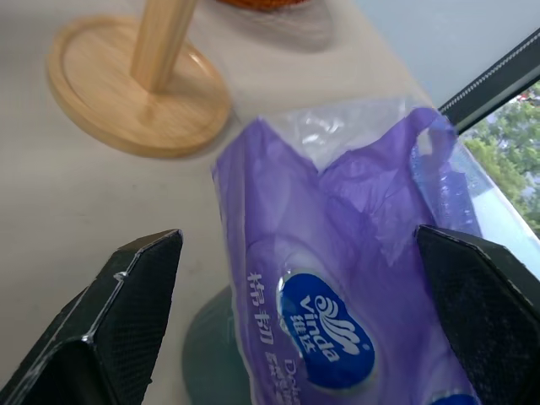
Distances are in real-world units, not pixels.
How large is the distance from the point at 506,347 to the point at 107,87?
0.754 feet

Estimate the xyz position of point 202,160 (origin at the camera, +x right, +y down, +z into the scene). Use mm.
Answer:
(-43, -29, 230)

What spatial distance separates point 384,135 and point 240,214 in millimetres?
61

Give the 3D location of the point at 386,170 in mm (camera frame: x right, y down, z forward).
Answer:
(41, -11, 112)

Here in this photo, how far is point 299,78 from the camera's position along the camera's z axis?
331 mm

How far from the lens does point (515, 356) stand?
0.063 metres

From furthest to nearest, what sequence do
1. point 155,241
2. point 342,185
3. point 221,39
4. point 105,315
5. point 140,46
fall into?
point 221,39 > point 140,46 > point 342,185 > point 155,241 > point 105,315

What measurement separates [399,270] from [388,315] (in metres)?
0.014

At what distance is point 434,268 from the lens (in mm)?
94

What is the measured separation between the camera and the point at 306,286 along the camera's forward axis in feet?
0.308

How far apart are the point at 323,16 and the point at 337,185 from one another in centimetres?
39.5

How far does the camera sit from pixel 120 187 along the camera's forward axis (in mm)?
194

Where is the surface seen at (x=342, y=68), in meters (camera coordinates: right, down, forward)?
(0.090, -0.156, 0.388)

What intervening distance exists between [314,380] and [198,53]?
251 millimetres

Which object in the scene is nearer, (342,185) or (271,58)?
(342,185)

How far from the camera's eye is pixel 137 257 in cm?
7.4

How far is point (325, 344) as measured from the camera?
0.090m

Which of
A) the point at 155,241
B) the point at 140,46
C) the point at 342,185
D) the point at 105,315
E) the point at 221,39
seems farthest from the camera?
the point at 221,39

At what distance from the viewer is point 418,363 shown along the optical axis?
0.089m

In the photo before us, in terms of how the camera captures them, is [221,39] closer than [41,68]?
No

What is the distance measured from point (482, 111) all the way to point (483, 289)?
0.729 meters

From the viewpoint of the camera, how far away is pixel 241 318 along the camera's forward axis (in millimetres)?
96
